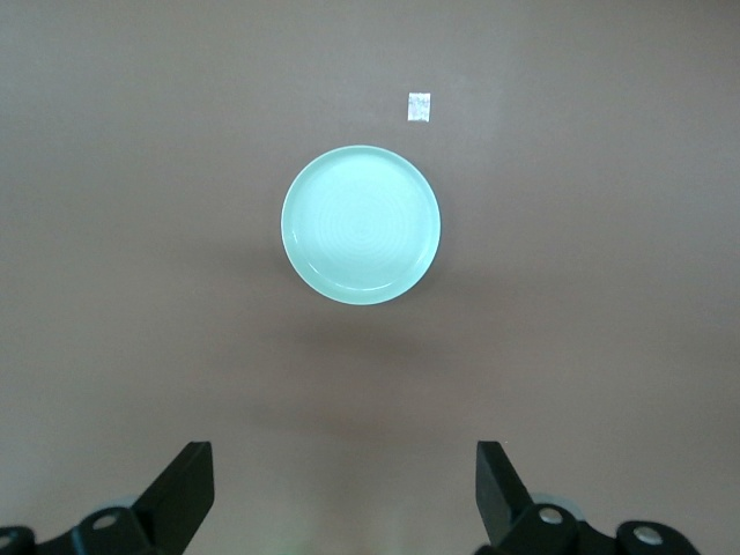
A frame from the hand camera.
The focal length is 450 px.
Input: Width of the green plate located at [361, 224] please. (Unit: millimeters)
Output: 186
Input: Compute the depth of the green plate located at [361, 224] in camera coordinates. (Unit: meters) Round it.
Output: 0.53
